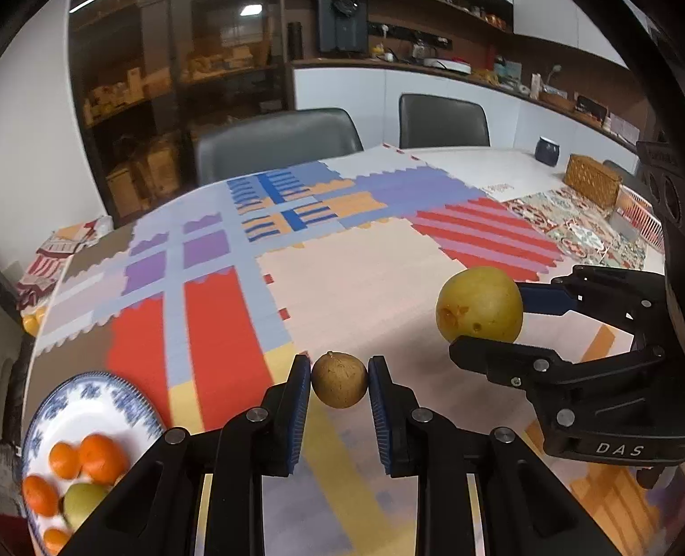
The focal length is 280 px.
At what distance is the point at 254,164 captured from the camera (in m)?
0.509

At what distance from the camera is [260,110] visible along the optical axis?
3.243 ft

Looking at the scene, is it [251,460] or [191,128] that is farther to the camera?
[191,128]

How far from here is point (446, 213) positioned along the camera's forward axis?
364mm

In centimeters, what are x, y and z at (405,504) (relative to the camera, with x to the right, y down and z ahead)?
(3.8, 13.2, 11.8)

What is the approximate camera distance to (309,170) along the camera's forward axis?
19.34 inches

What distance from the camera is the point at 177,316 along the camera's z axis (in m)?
0.230

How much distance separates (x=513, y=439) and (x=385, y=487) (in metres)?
0.107

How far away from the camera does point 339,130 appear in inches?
22.38

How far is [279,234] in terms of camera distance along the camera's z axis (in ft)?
1.071

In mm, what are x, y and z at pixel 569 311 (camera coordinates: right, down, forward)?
(249, 32, 225)

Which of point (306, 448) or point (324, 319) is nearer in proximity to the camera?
point (306, 448)

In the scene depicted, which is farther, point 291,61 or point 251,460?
point 291,61

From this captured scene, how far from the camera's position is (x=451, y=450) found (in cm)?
5.9

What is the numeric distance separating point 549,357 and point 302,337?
0.174 meters

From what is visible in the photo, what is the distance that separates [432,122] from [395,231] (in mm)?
657

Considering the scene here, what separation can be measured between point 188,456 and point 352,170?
0.503m

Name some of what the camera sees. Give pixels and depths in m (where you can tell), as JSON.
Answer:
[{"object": "blue-and-white plate", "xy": [118, 402], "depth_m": 0.148}, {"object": "white wire rack", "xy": [638, 216]}, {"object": "large yellow citrus fruit", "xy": [480, 310], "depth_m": 0.123}, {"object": "dark cup", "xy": [547, 151], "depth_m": 0.654}, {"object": "wicker basket", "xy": [593, 181]}, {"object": "green fruit", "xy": [84, 502]}]
